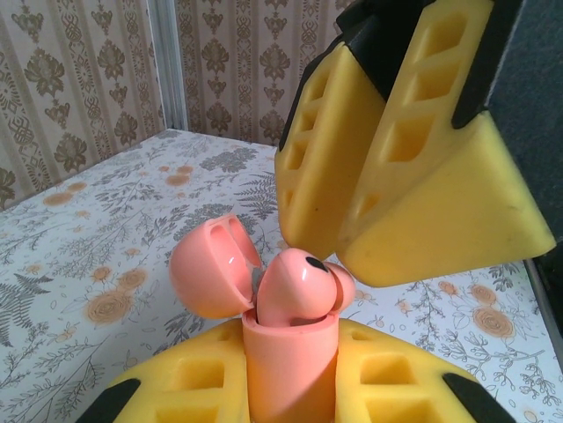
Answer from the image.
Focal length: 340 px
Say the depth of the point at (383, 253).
About 7.1 cm
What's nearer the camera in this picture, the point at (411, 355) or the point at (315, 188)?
The point at (411, 355)
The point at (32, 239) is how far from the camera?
About 44.2 cm
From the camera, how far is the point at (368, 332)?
About 7.9 cm
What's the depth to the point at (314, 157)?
About 9.9 cm
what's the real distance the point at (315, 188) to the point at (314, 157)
About 0.9 cm
